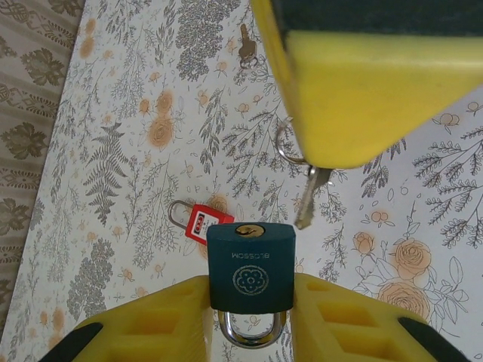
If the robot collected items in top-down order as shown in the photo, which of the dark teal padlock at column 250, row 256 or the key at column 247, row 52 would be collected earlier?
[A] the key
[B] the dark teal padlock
A
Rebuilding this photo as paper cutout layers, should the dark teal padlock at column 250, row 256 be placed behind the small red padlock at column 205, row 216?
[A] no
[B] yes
A
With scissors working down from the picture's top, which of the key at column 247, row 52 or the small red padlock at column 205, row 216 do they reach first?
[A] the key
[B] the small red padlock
A
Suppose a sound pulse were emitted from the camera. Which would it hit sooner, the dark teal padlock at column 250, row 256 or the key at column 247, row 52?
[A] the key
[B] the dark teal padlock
B
